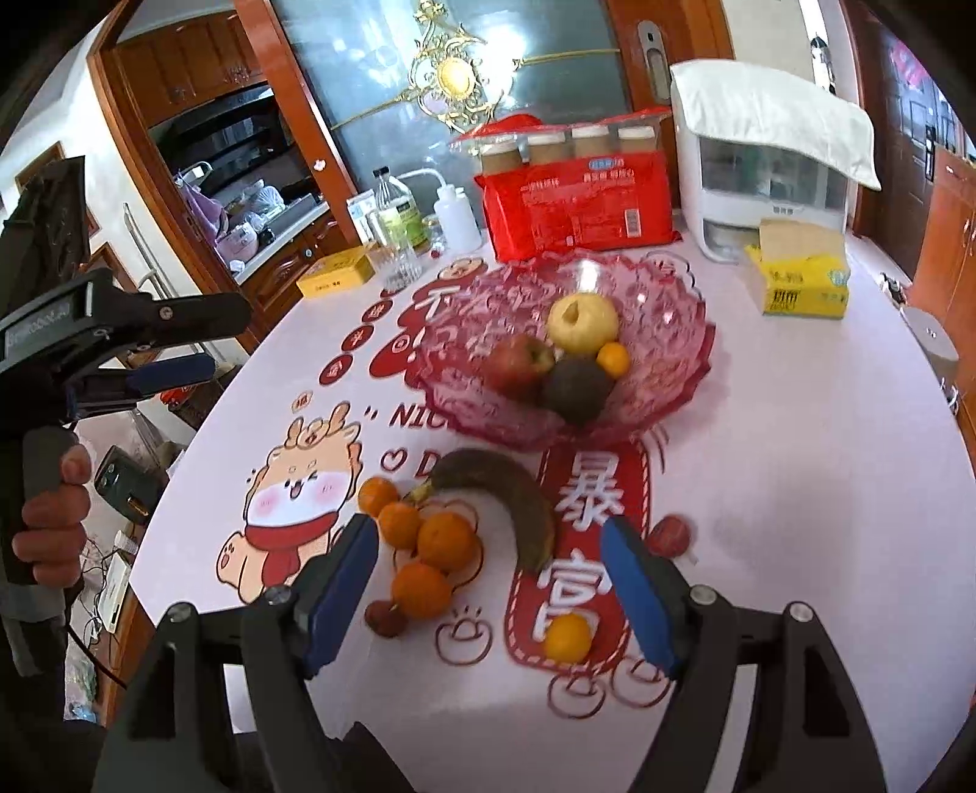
The span of the avocado @ (577, 387) from edge to edge is 5.1cm.
distance from the yellow tissue box @ (347, 268) to the apple @ (520, 362) is roughly 50.9cm
In this image, the depth of the avocado @ (577, 387) is roughly 28.0cm.
